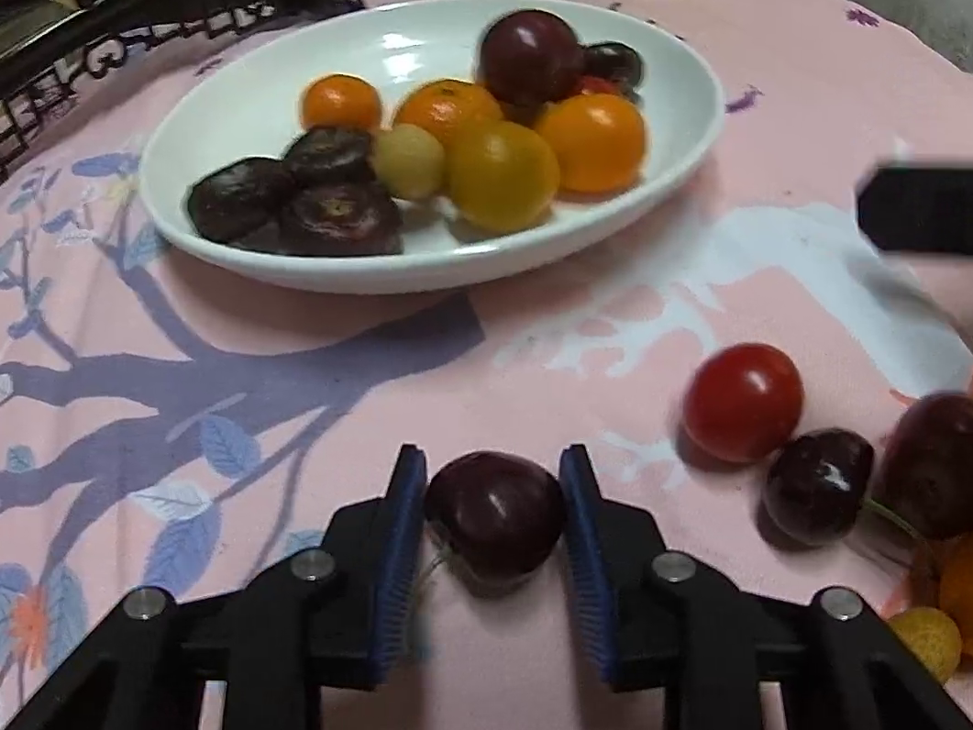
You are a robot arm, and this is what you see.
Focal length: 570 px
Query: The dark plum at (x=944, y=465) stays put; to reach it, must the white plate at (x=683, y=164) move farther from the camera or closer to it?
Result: closer
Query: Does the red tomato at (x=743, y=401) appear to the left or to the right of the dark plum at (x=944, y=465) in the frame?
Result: left
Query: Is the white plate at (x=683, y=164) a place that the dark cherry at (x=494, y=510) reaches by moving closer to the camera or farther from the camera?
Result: farther
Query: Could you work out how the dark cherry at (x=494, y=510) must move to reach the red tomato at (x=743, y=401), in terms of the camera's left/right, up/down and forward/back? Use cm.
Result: right 5.9 centimeters, up 1.8 centimeters and forward 1.7 centimeters
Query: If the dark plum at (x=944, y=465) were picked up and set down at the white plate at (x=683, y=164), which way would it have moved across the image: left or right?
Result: left
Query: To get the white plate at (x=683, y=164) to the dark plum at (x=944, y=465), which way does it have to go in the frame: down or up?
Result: down
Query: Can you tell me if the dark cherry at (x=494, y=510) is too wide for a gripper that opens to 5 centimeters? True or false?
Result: false
